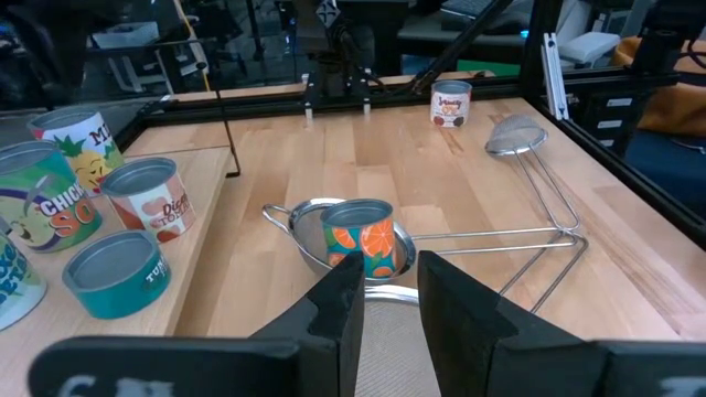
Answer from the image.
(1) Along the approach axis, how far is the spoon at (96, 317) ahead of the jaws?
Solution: not visible
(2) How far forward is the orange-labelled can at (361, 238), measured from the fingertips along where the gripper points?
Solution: 170 mm
